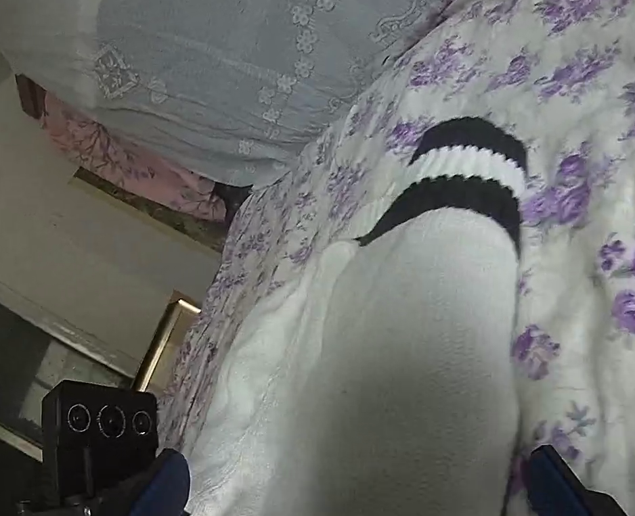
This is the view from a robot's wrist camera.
Query: Need the farther of point [215, 235] and point [562, 235] from the camera.
Result: point [215, 235]
Query: Estimate the true distance between point [417, 80] and point [562, 235]. In cm, please.
Result: approx. 29.7 centimetres
Query: What's the z-distance of point [233, 168] from the camera? In cm, please.
Result: approx. 108.8 centimetres
Query: From point [215, 235], how far is point [612, 127]? In cm, please.
Result: approx. 174.5 centimetres
Query: Find the distance between point [589, 10] and point [621, 333]. In cm, please.
Result: approx. 24.4 centimetres
